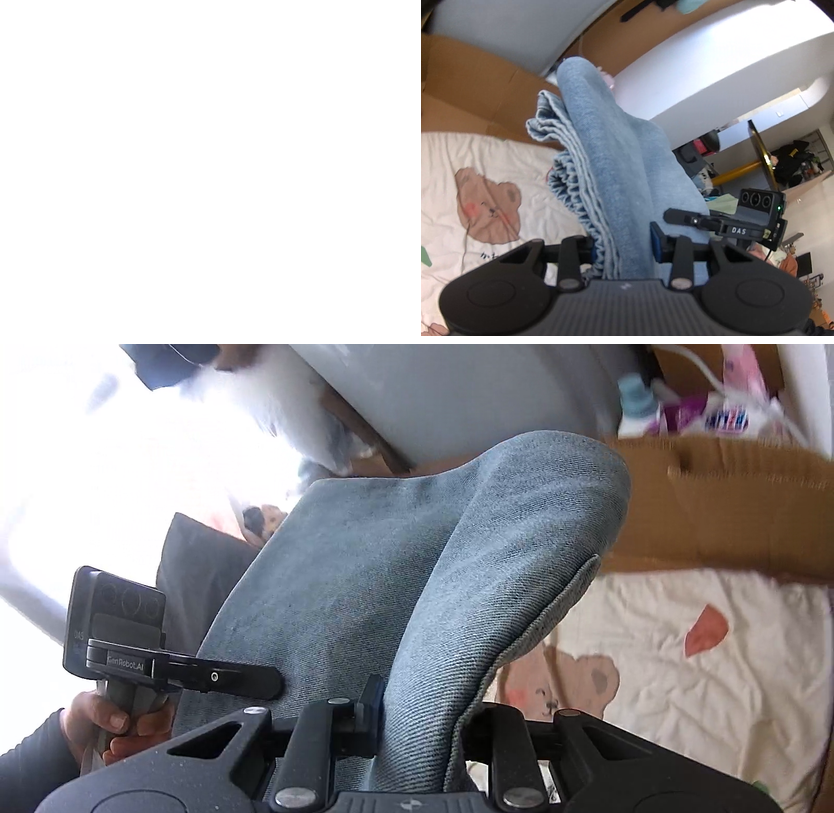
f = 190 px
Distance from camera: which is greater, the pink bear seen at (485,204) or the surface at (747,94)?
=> The surface at (747,94).
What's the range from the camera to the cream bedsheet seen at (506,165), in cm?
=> 45.6 cm.
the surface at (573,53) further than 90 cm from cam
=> No.
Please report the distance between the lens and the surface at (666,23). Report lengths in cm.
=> 51.7 cm.
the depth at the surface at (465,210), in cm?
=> 32.8 cm.
